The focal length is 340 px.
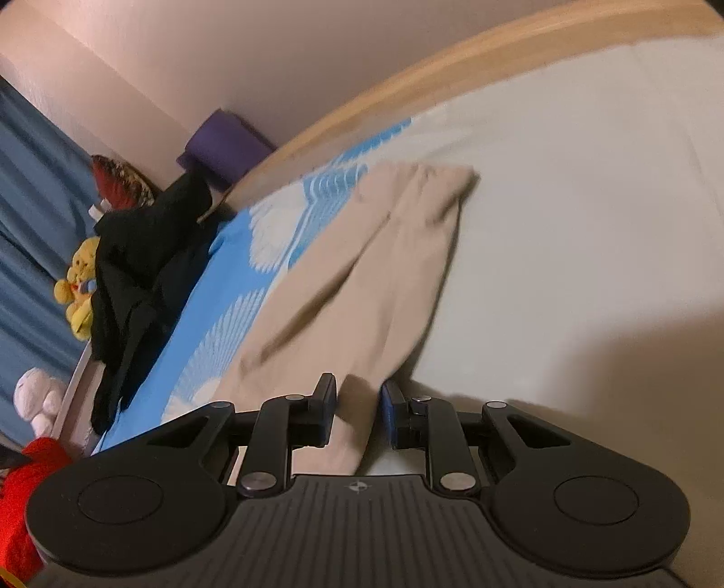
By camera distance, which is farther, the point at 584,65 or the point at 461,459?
the point at 584,65

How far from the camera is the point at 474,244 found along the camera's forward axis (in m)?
0.184

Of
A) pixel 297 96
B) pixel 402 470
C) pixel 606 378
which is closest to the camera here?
pixel 606 378

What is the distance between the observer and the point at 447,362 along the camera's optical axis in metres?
0.154

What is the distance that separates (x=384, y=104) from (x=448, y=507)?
400mm

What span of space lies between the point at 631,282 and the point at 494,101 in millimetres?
230

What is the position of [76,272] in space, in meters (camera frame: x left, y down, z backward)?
(1.072, -0.119, -0.946)

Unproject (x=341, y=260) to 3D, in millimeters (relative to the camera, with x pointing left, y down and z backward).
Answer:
(12, -30, -236)

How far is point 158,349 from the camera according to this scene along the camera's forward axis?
57.6cm

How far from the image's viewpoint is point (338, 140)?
403 mm

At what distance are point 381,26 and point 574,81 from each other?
1.808ft

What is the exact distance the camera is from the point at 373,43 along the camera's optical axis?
582mm

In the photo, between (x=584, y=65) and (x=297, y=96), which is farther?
(x=297, y=96)

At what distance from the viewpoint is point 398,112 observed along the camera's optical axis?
34.3cm

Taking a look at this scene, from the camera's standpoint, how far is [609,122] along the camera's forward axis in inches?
5.93

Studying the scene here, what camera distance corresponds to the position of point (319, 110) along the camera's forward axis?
0.810 m

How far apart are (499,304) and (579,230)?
5.7cm

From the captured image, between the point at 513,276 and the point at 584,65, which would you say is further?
the point at 584,65

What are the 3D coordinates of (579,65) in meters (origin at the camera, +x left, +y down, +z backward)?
(-0.195, -0.211, -0.195)

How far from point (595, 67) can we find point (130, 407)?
87.3 centimetres

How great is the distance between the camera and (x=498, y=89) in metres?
0.260

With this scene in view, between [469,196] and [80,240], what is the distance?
1.998 metres

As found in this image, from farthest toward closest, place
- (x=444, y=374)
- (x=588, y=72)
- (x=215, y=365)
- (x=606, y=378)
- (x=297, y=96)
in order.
(x=297, y=96), (x=215, y=365), (x=588, y=72), (x=444, y=374), (x=606, y=378)
